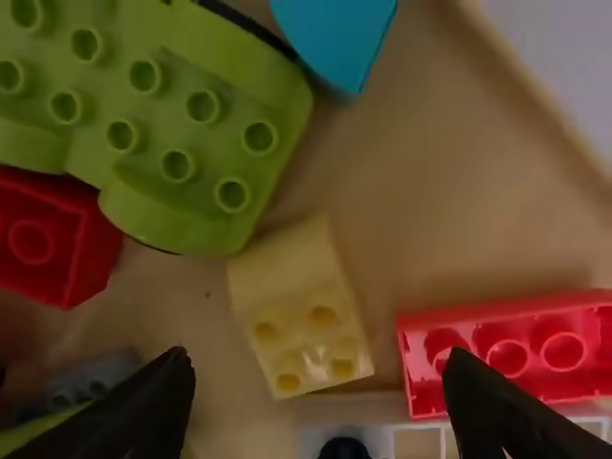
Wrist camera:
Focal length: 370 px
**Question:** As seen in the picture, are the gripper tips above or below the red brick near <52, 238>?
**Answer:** below

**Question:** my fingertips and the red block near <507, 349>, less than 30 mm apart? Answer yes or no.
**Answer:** no

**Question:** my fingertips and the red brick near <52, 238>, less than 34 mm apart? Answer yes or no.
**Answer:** no

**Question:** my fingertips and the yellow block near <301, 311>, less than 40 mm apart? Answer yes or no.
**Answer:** yes

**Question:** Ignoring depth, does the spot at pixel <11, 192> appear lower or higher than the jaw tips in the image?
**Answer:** higher

